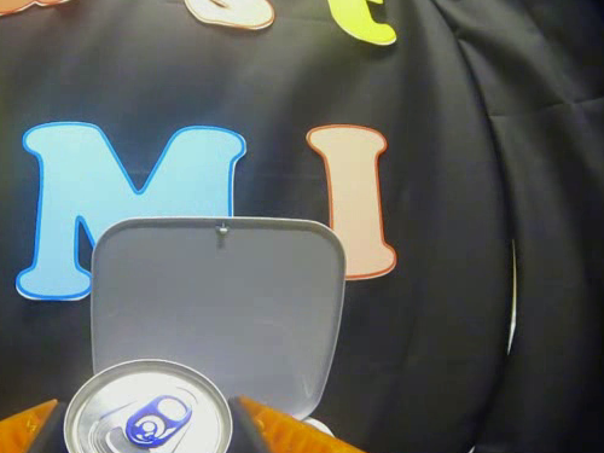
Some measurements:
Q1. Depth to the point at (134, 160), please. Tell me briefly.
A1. Roughly 20.3 inches.

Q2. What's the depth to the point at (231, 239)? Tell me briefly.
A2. 10.9 inches from the camera.

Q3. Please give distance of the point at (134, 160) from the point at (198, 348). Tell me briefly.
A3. roughly 14.4 inches

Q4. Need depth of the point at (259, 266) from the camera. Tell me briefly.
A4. About 11.3 inches.

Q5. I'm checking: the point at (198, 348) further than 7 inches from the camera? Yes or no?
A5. yes

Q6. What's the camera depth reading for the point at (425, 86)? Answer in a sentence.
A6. The point at (425, 86) sits about 30.6 inches away.

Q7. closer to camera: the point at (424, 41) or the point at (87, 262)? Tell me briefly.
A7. Should be the point at (87, 262).

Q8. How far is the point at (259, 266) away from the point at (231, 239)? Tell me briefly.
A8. 1.2 inches

